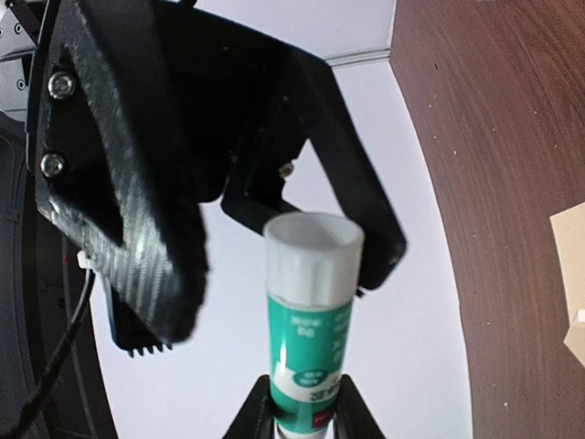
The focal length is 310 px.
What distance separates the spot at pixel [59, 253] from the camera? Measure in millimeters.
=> 2292
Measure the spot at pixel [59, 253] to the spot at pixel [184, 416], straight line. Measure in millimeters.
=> 2575
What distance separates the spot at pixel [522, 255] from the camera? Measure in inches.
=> 11.8
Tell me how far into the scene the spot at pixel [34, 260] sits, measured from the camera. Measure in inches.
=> 90.9
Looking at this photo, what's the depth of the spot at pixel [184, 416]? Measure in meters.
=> 0.654
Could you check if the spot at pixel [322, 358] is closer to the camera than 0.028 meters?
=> no
